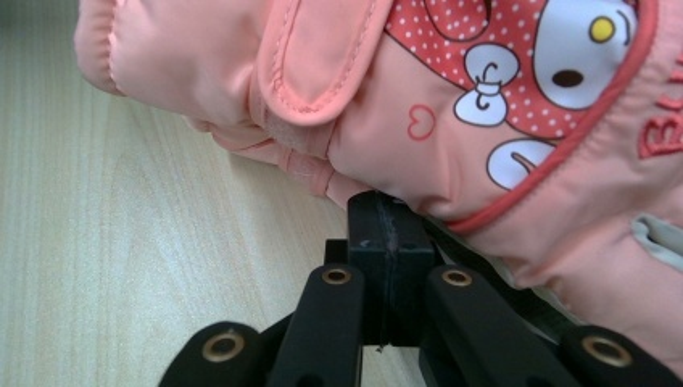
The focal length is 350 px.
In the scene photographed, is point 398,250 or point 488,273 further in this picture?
point 488,273

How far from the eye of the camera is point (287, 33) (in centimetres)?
8.0

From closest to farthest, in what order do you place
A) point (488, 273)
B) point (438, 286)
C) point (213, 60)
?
point (438, 286) → point (213, 60) → point (488, 273)

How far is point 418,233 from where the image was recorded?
0.077 m

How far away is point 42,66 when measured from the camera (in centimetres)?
18.6

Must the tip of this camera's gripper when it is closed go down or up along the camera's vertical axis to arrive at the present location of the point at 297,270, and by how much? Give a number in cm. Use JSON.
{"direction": "down", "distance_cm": 2.2}

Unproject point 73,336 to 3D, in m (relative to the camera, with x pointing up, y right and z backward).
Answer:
(-0.049, -0.091, -0.118)

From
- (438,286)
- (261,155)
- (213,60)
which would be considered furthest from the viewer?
(261,155)

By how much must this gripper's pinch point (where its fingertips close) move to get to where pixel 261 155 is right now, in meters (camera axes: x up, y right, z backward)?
(0.021, -0.040, -0.025)

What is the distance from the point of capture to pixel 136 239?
0.445 feet

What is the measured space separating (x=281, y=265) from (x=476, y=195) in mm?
76

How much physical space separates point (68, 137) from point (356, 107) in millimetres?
152

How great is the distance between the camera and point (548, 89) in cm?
8.4

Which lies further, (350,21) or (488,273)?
(488,273)

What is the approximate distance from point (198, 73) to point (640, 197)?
0.347ft

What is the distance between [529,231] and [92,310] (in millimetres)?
141

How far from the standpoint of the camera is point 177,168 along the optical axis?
0.151 metres

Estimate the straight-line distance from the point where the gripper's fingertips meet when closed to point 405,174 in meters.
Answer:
0.030

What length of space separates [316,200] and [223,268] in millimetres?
44

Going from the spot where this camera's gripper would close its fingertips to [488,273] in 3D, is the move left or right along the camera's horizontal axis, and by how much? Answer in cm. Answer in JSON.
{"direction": "right", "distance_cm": 3.8}

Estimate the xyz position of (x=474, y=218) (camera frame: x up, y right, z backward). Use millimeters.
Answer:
(-6, 32, -84)

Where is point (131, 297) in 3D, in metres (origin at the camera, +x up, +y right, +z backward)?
(-0.037, -0.075, -0.124)

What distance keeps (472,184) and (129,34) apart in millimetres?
89

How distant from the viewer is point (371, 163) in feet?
0.283

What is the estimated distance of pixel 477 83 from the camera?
0.079m

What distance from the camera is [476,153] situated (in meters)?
0.079

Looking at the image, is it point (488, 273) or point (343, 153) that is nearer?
point (343, 153)
